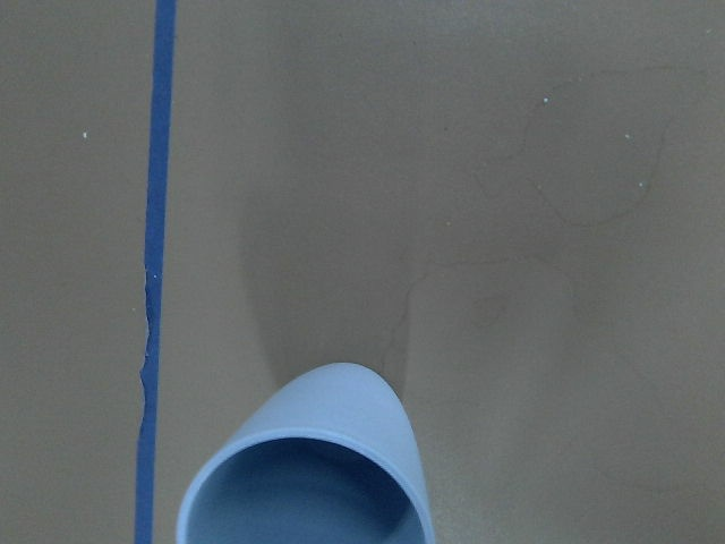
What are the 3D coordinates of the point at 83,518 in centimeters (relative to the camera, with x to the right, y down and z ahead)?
(-15.0, 13.3, 27.9)

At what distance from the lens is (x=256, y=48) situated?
0.241m

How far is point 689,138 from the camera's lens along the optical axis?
232mm

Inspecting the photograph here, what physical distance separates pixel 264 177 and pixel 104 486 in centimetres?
18.4

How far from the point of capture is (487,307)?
0.249m

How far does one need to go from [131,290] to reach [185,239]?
38 millimetres

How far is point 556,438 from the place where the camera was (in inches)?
10.01

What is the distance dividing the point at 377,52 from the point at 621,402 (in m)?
0.200

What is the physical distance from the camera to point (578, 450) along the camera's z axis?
254 mm

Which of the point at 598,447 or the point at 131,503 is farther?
the point at 131,503

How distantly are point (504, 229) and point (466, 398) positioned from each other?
0.275ft

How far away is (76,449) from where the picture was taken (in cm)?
27.4

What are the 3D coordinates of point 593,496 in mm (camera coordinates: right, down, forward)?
(113, 112, 257)

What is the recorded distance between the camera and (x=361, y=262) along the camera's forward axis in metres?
0.250

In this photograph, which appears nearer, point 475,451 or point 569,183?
point 569,183

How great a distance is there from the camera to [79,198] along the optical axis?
256mm

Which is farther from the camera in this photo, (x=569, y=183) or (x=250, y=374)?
(x=250, y=374)

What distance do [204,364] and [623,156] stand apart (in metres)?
0.222

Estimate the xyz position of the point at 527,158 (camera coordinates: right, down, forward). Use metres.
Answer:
(0.075, -0.051, 0.238)

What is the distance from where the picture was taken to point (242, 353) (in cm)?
26.1

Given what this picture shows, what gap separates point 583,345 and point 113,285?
0.758ft
